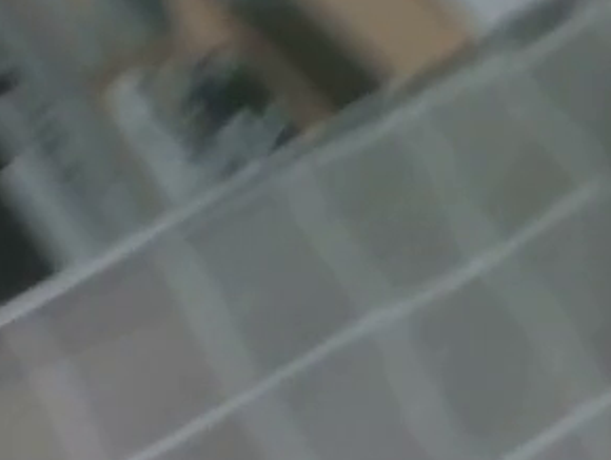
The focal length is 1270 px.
Operator: I need to know: is point (439, 13) nearer the camera than point (253, 273) is?
Robot: no
Operator: how far is it point (344, 450) to point (544, 212)
(in inches)
Robot: 3.7 inches
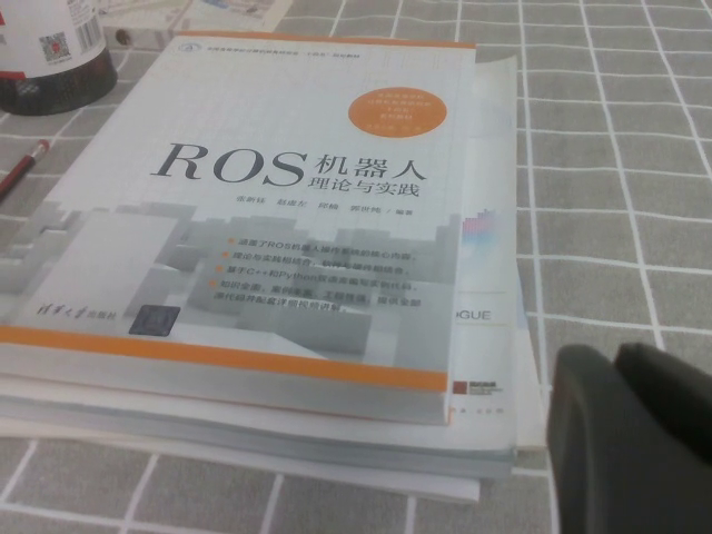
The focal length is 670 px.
Operator: I need to know: is point (536, 407) nearer the camera than point (129, 80) is?
Robot: yes
Operator: how far is it point (129, 80) to point (217, 465)
(in inches)
Robot: 12.8 inches
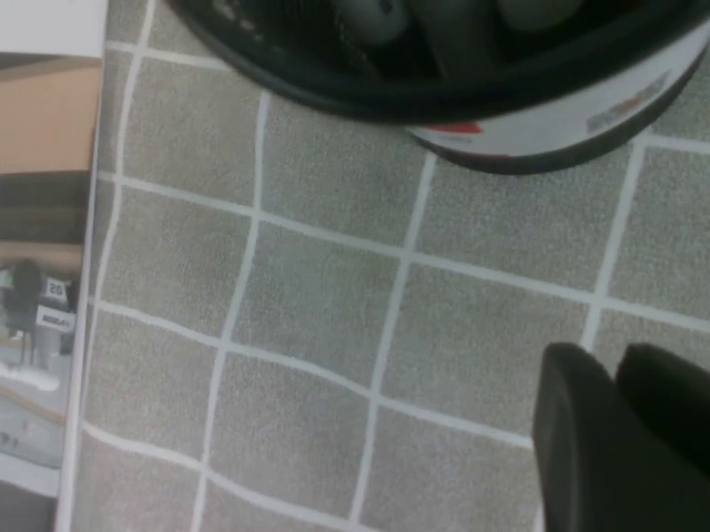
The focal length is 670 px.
Operator: I need to know: is point (241, 42) nearer the camera than point (131, 439) is?
Robot: yes
Operator: how far is it point (638, 236) to point (670, 483)
(in inches)
Robot: 3.8 inches
